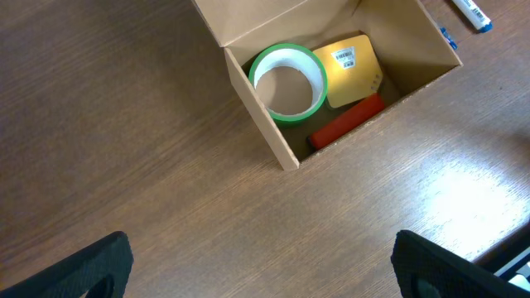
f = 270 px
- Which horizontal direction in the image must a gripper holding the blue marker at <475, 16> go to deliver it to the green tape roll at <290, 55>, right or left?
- left
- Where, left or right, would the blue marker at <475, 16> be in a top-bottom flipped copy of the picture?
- right
